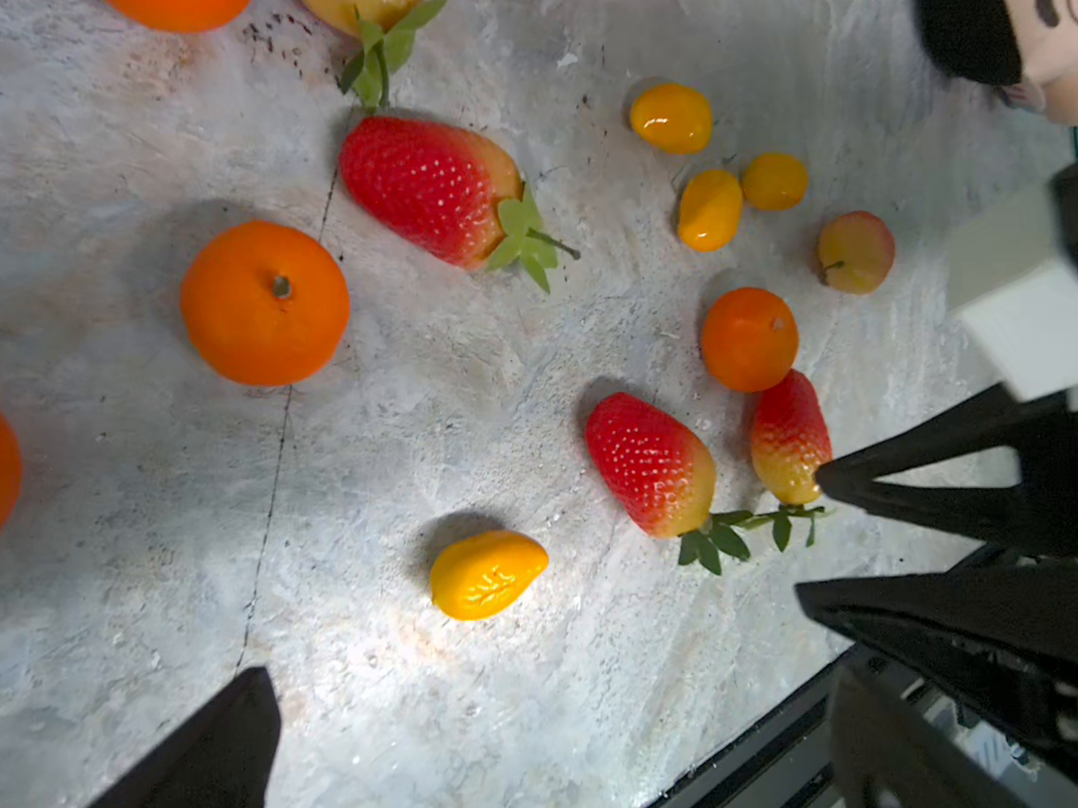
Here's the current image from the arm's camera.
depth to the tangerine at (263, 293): 0.152 m
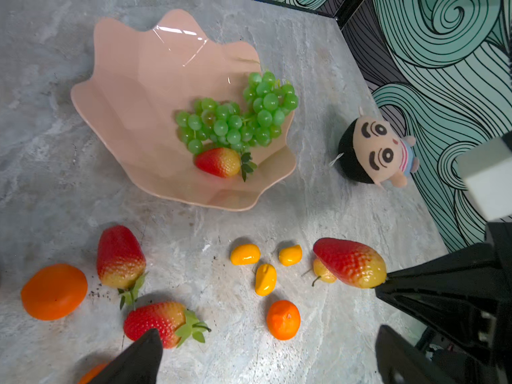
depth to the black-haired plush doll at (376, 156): 0.374 m
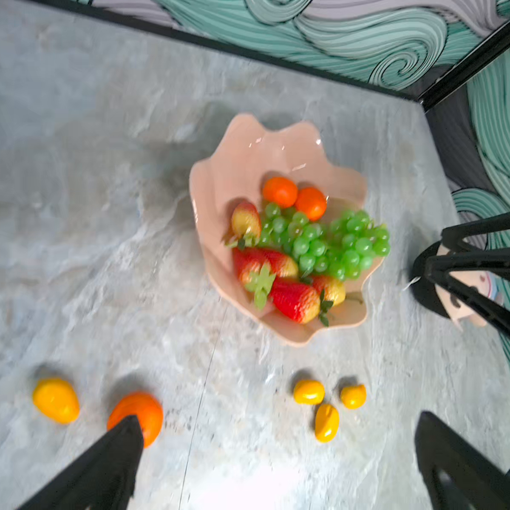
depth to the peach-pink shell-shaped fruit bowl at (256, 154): 0.349 m
